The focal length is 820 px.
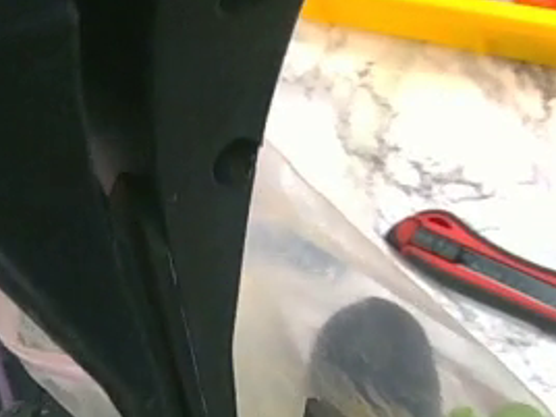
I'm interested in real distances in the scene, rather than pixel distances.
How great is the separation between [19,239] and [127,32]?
0.032 m

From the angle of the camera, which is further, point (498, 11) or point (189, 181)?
point (498, 11)

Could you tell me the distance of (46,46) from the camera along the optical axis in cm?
8.7

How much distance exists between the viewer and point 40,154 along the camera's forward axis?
3.93 inches

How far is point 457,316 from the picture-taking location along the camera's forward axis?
495mm

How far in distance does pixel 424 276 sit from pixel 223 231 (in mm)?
403

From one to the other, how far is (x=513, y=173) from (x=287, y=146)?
0.533 ft

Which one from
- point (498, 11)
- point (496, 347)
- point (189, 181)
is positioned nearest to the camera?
point (189, 181)

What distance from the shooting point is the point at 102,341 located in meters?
0.128

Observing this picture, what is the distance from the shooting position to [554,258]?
495 millimetres

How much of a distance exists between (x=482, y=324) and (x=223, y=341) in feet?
1.223

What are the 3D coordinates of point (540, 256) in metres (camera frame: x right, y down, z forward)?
(0.155, 0.030, 0.498)

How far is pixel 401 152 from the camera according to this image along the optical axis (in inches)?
22.43

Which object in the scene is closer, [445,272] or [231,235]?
[231,235]

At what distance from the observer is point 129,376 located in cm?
13.4

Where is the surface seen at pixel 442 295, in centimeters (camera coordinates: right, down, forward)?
(10.0, 5.4, 50.6)

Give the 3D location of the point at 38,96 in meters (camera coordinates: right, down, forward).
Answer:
(-0.027, -0.013, 0.092)

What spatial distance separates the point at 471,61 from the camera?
0.585 m

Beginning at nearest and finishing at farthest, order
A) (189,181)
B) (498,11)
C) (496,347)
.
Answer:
(189,181) < (496,347) < (498,11)

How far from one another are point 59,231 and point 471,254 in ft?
1.363

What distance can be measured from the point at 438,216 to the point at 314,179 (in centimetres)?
10.3

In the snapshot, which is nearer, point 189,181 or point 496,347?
point 189,181

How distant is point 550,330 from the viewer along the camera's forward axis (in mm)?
473
